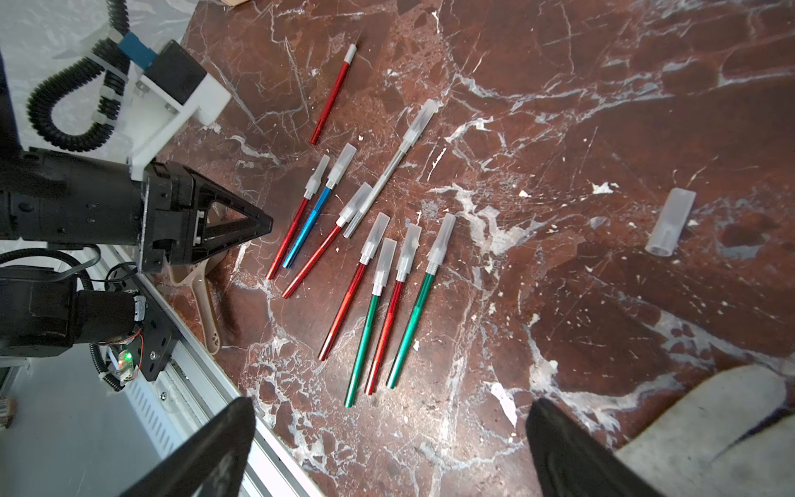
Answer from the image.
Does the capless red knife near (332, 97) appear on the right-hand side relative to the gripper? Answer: no
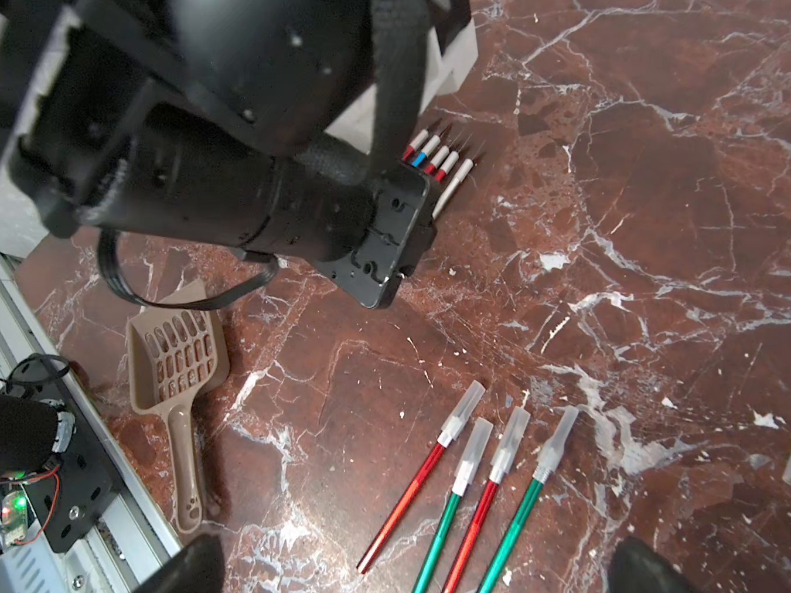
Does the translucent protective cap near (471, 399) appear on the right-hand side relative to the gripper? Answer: yes
